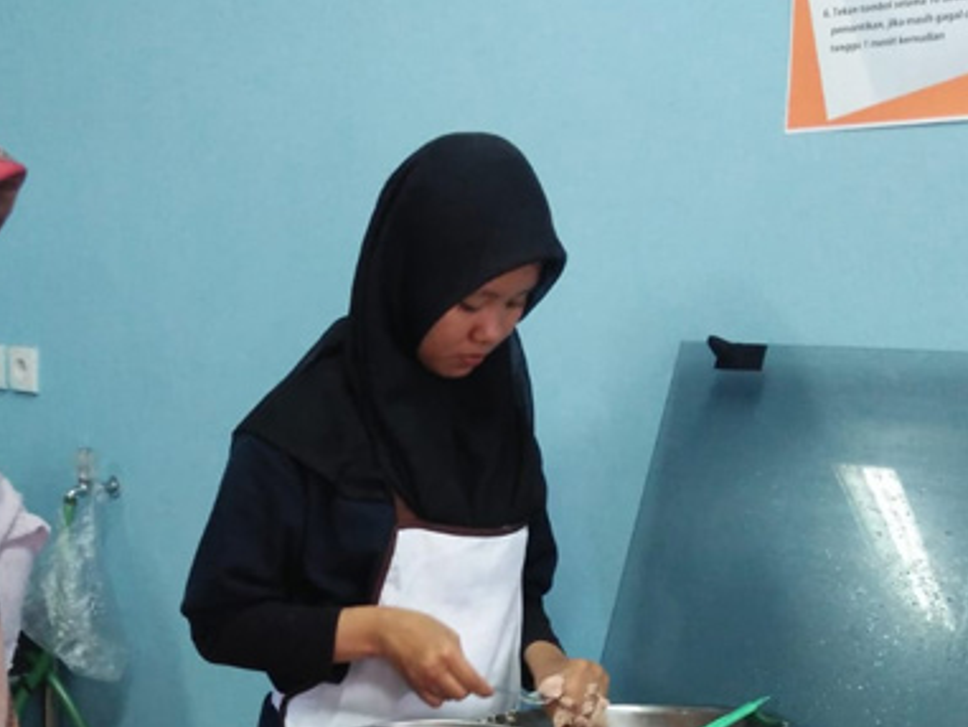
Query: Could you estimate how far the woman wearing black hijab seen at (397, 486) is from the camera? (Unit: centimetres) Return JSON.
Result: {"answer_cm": 153}
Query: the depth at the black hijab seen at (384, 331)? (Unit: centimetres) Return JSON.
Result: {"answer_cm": 154}
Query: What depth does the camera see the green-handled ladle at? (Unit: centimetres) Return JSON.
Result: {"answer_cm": 148}
